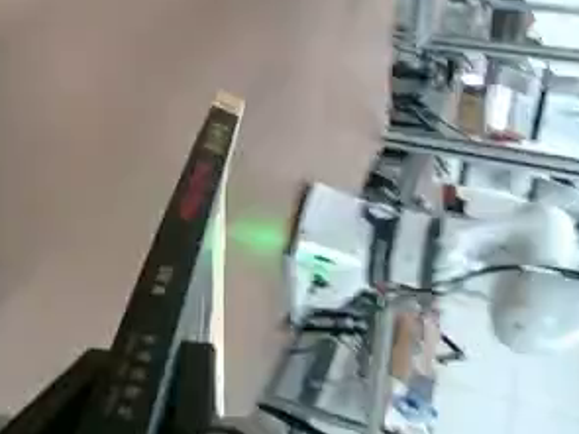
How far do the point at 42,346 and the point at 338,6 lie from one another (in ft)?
2.622

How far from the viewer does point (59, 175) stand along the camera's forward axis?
49.4 centimetres

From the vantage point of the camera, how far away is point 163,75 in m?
0.618

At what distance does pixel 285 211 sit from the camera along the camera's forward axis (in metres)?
1.100

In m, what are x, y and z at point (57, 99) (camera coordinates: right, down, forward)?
(-0.148, -0.075, 0.470)

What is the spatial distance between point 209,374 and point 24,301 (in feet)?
1.247

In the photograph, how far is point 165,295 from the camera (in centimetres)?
15.1

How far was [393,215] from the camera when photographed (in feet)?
3.824

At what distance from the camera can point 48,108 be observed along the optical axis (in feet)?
1.518

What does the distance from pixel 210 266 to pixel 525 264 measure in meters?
1.020

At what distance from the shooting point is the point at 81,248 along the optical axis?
543 millimetres

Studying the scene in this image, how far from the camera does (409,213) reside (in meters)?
1.168

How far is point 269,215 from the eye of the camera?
1.022 metres

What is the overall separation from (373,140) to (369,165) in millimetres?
58

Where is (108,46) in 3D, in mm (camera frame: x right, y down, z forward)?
(-127, -121, 520)

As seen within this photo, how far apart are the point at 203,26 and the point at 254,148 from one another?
24.0 cm

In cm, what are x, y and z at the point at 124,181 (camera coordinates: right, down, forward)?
(-12.9, -2.8, 58.6)
